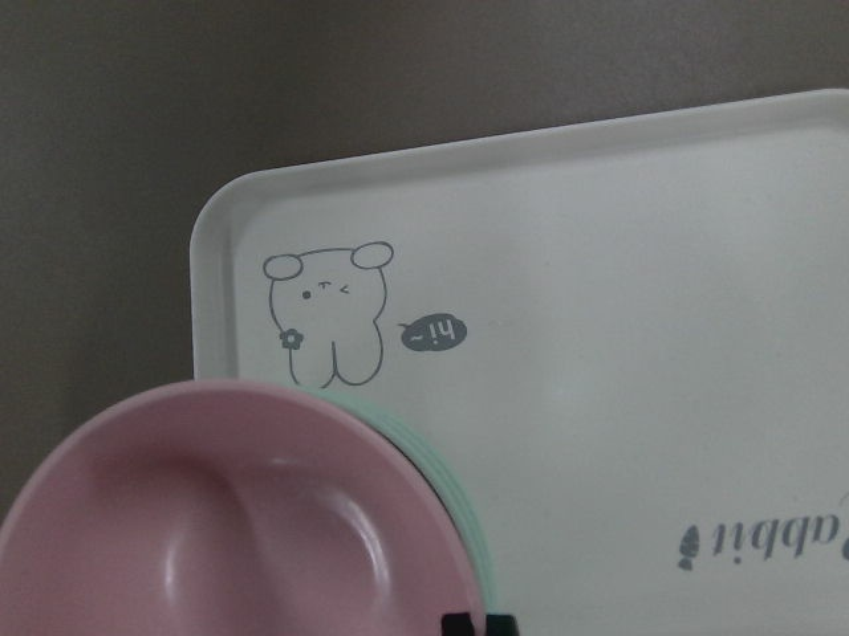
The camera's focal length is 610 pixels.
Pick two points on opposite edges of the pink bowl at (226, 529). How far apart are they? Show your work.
True span ≈ 13.4 cm
Opposite edges: (11, 508), (443, 508)
Span in the image = 443 - 11 = 432 px
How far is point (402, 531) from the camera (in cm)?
20.6
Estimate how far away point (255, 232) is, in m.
0.281
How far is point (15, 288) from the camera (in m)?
0.296
